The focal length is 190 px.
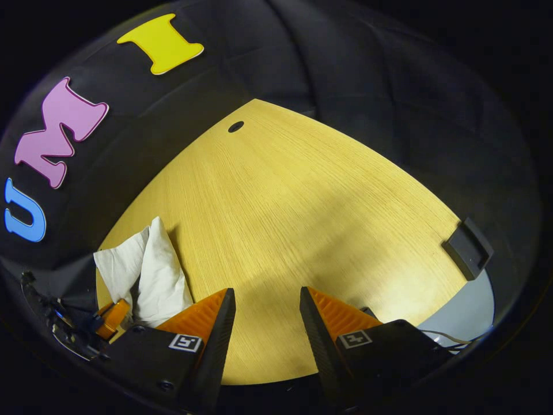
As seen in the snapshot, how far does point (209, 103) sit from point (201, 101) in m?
0.034

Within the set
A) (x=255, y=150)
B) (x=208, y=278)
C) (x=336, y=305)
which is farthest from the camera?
(x=255, y=150)

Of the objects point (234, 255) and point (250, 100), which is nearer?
point (234, 255)

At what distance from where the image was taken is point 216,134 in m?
0.543

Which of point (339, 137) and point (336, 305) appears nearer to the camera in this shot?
point (336, 305)

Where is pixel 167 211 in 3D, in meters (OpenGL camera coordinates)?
(-0.295, -0.010, -0.441)

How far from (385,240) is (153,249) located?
39.0cm

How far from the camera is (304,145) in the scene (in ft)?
1.151

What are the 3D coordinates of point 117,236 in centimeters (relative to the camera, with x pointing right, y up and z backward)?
(-64.5, -12.8, -53.4)

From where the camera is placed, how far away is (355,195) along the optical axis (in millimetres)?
256

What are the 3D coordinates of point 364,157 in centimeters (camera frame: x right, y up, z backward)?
(15.2, 9.7, -28.0)

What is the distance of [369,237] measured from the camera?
0.217m

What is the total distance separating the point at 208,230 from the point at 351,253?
0.856 ft

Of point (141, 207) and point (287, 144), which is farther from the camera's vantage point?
point (141, 207)

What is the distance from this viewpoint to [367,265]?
0.660 ft

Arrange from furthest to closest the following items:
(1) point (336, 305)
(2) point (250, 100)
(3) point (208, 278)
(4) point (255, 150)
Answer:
1. (2) point (250, 100)
2. (4) point (255, 150)
3. (3) point (208, 278)
4. (1) point (336, 305)

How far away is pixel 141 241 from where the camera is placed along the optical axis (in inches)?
11.84

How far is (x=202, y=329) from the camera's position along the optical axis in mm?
78

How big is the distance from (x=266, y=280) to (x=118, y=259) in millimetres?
319

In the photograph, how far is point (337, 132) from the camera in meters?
0.333

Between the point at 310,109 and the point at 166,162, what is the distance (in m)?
0.598

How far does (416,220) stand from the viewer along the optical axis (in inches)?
7.75

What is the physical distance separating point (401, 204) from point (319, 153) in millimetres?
181
